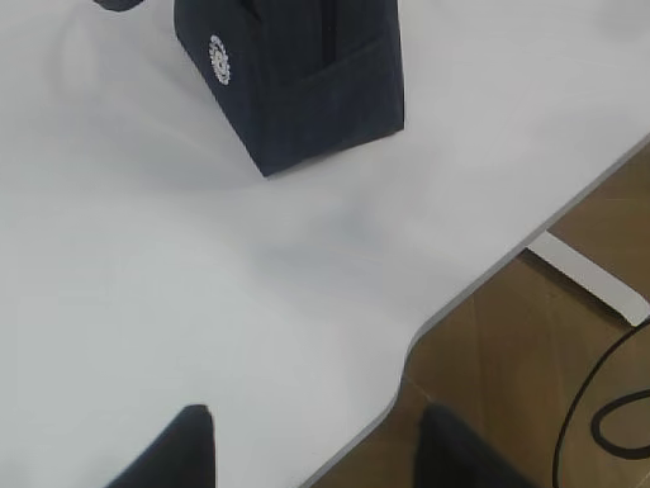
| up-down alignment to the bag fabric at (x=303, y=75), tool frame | up 0.05 metres |
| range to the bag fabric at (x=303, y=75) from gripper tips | 0.35 metres |
